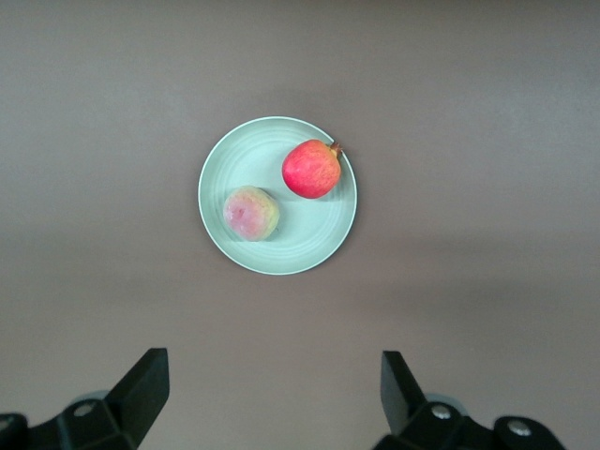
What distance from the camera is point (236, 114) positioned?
52.2 cm

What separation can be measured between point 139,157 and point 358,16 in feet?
1.223

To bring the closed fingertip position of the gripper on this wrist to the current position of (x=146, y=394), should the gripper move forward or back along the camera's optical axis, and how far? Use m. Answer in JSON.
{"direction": "back", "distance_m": 0.036}

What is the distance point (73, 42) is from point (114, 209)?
9.56 inches

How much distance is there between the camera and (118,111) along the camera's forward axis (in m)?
0.527

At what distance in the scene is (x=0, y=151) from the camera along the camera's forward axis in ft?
1.778

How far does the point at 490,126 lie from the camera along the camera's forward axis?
0.511m

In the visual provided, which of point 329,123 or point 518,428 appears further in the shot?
point 329,123

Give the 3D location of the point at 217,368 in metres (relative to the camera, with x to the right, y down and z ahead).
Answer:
(-0.140, 0.233, 0.591)

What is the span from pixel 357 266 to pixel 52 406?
1.876 feet

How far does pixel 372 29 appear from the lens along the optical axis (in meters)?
0.496

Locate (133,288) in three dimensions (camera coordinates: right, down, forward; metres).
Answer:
(-0.268, 0.098, 0.573)

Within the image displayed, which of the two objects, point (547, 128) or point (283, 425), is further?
point (283, 425)

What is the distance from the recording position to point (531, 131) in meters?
0.510

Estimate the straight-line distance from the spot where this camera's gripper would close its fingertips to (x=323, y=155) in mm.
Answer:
334

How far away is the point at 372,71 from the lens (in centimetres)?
50.5

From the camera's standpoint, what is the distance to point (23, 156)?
54.2cm

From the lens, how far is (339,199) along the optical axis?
1.734ft

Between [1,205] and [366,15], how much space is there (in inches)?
24.16

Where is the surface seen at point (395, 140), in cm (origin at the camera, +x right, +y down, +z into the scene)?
(13.3, -12.4, 51.9)

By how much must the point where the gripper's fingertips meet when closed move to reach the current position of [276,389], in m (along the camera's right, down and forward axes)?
(-0.032, 0.208, 0.429)

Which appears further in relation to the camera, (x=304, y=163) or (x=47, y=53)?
(x=47, y=53)

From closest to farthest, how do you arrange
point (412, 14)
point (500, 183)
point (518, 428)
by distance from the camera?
1. point (518, 428)
2. point (412, 14)
3. point (500, 183)

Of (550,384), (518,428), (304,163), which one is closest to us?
(518,428)

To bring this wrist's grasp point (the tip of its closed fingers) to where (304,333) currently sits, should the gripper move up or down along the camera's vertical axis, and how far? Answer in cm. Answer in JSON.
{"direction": "down", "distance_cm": 10.9}

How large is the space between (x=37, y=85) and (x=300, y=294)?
49.5 cm

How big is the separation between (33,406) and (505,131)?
877 millimetres
